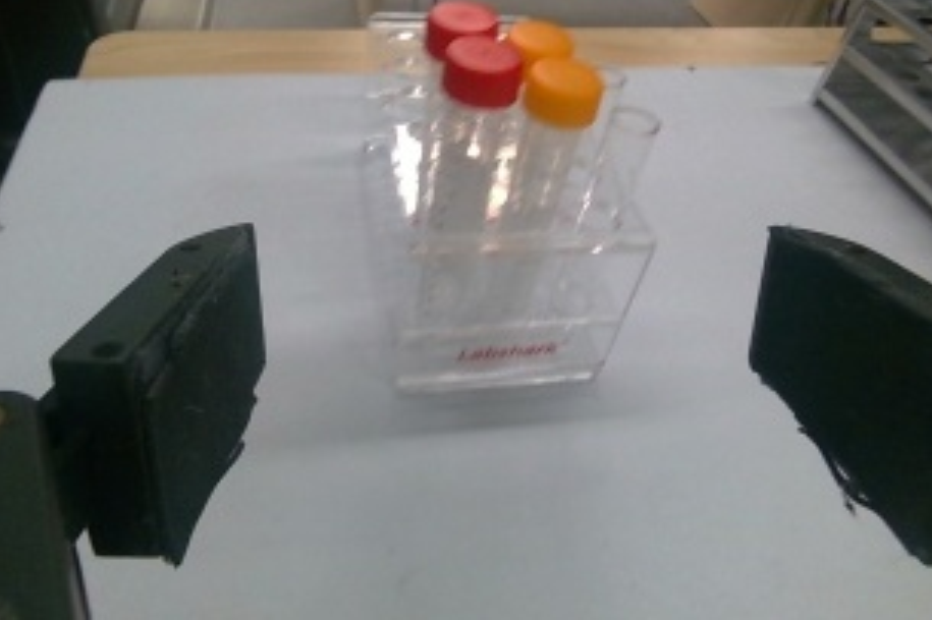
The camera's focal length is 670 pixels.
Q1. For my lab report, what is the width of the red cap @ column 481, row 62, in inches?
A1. 0.8 inches

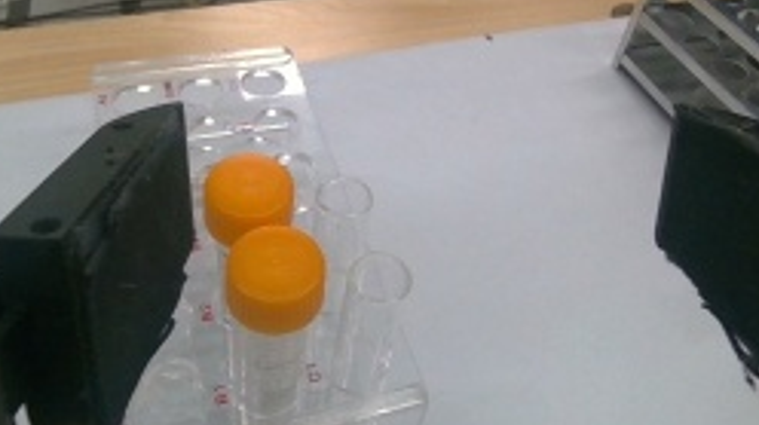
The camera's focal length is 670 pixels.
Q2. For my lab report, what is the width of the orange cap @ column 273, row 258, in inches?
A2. 0.8 inches

